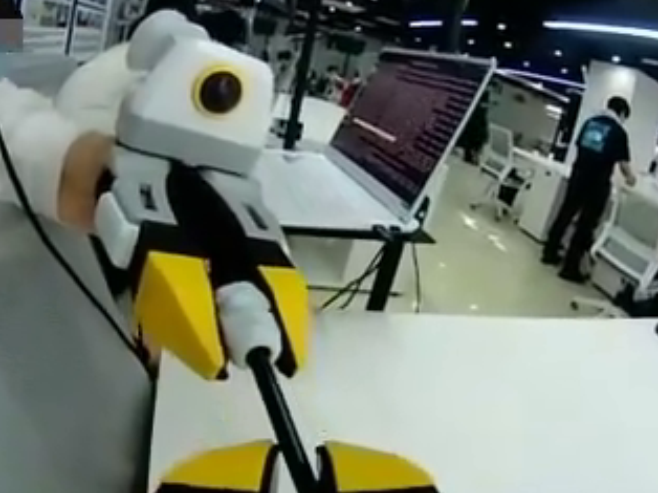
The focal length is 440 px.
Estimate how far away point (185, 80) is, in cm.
19.3
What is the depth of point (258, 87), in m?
0.21
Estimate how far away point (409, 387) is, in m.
0.51
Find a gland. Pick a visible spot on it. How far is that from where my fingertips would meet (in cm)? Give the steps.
Where the fingertips would meet: at (320, 449), depth ≈ 12.5 cm
Gland: at (248, 311), depth ≈ 14.6 cm
Forward = object depth − fingertip depth = 14.6 − 12.5 = 2.1 cm
Right of the fingertips ≈ -2.4 cm
Down from the fingertips ≈ -4.0 cm
Straight-line distance = √(forward² + right² + down²) = √(2.1² + (-2.4)² + (-4.0)²) = 5.1 cm
